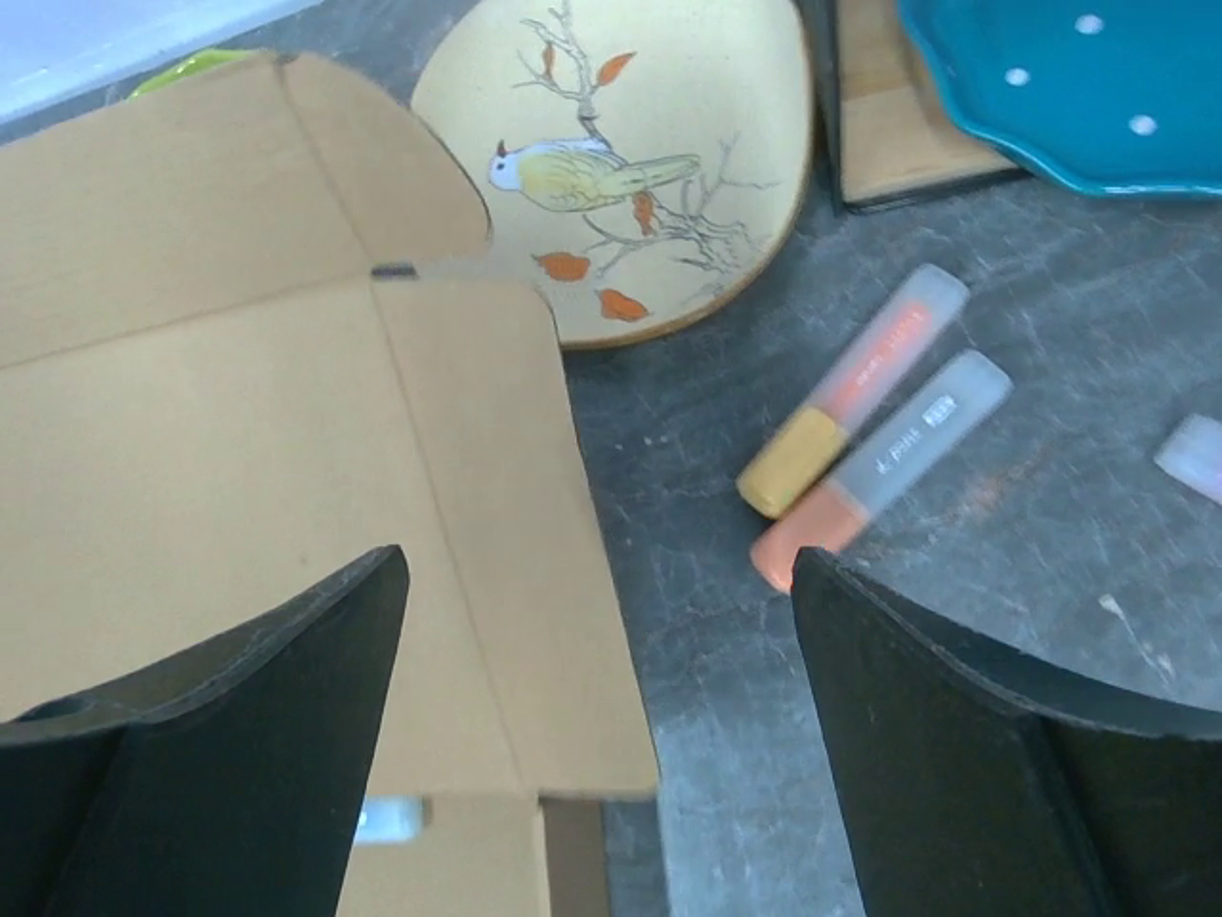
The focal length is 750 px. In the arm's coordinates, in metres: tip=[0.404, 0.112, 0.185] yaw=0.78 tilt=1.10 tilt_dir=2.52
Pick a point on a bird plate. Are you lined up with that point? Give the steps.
Bird plate: at (631, 134)
Where the gripper would land if lowered straight down: (733, 591)
Gap right in the picture ≈ -0.035 m
Gap up in the picture ≈ 0.208 m
Picture right, in the arm's axes = (cos(yaw), sin(yaw)) = (cos(0.78), sin(0.78)) = (0.711, 0.703)
Picture up, in the arm's axes = (-sin(yaw), cos(yaw)) = (-0.703, 0.711)
Move = gap right × picture right + gap up × picture up = -0.035 × (0.711, 0.703) + 0.208 × (-0.703, 0.711) = (-0.171, 0.123) m
Goal = tip + move = (0.404, 0.112) + (-0.171, 0.123) = (0.233, 0.235) m
Length of the move = √((-0.171)² + 0.123²) = 0.211 m
Lined up (within 0.02 m)? 0.211 ≥ 0.02, so no
